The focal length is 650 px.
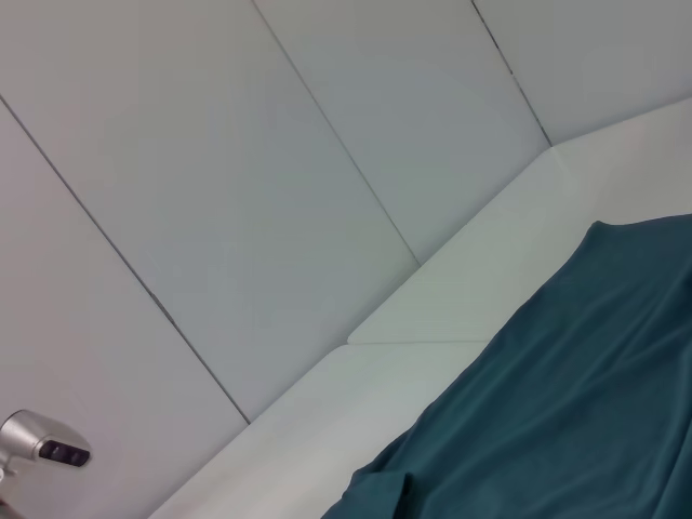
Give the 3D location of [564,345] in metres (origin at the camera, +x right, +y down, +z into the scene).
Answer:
(0.191, 0.075, 0.593)

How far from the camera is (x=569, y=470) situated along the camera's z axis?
0.45 m

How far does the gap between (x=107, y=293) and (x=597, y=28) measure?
82.4 cm

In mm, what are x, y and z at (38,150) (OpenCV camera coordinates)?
(-385, -137, 812)

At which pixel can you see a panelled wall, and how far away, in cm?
(269, 162), 96.4 cm

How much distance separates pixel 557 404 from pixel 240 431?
53.1cm

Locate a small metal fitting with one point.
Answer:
[37, 442]

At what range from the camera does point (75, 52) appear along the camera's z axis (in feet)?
2.74

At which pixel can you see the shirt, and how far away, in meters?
(563, 411), 0.508 meters

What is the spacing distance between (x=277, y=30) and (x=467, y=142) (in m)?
0.38

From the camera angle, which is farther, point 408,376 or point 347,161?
point 347,161

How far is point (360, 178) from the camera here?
40.99 inches

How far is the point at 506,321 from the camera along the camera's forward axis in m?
0.72

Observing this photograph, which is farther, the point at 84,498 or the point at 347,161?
the point at 347,161

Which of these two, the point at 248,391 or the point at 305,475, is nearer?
the point at 305,475

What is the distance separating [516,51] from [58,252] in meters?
0.81

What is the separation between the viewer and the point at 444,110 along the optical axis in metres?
1.12

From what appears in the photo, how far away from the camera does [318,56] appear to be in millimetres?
1005

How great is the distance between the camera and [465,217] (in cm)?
114.2

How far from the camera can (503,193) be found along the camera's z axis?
1154 mm
